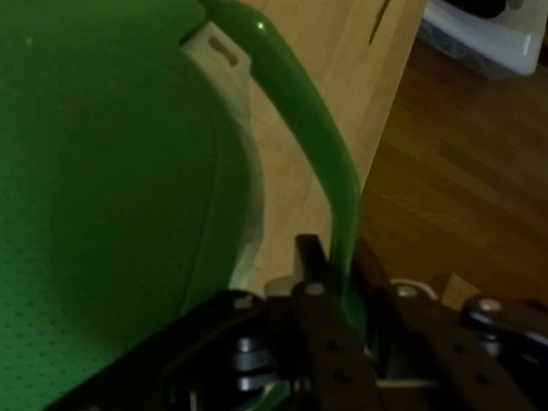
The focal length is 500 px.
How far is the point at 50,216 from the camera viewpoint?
0.445 ft

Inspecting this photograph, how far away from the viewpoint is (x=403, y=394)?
9.5 centimetres

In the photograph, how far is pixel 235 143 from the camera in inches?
5.87

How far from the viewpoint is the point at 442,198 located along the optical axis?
5.063ft

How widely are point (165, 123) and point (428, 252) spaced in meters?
1.431

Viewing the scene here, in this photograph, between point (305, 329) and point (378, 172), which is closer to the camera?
point (305, 329)

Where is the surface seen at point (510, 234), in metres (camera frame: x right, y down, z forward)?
(0.729, 0.091, 1.616)

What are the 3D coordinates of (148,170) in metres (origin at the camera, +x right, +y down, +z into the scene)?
(-0.036, -0.010, 0.143)

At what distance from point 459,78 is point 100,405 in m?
1.759

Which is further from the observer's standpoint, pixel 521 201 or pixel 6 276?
pixel 521 201

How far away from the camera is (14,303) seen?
13.3cm

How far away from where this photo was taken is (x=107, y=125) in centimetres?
14.0

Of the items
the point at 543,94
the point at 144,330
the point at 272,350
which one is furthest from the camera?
the point at 543,94

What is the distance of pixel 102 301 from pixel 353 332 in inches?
2.93

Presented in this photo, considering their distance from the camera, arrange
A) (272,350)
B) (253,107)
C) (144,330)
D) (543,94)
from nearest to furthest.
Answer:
(272,350)
(144,330)
(253,107)
(543,94)

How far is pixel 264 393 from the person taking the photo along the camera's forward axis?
0.124m

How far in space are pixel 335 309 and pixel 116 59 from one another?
0.090 metres

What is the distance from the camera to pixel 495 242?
1585mm

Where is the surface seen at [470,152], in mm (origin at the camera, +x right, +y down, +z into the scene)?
(611, -165, 1624)

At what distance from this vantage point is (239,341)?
0.113 meters

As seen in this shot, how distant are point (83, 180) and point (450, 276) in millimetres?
530

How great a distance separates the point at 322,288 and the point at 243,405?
3.5 centimetres

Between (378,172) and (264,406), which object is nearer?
(264,406)
